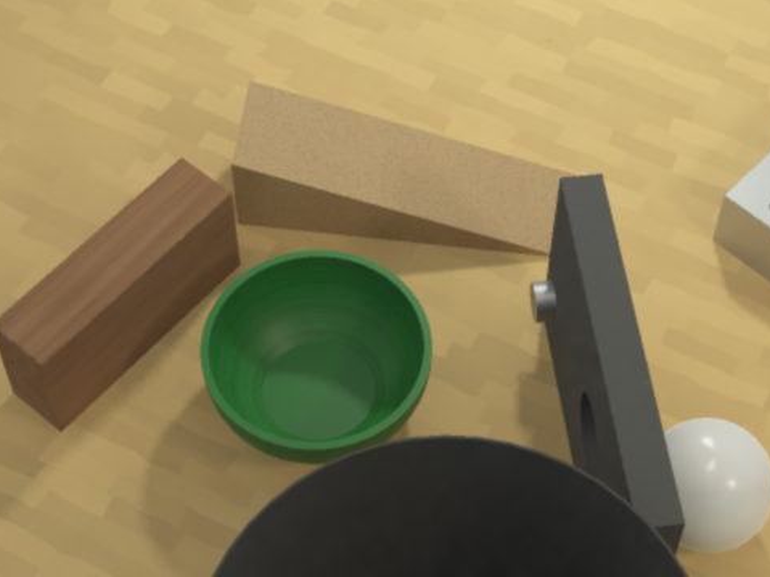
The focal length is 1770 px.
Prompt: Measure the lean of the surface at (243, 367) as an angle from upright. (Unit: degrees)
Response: About 47°.

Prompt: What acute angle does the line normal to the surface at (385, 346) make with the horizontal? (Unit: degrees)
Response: About 47°.

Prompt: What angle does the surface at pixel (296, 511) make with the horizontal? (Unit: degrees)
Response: About 88°.

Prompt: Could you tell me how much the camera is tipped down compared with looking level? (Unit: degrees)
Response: About 57°.

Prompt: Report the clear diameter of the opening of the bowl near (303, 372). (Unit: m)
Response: About 0.112 m.

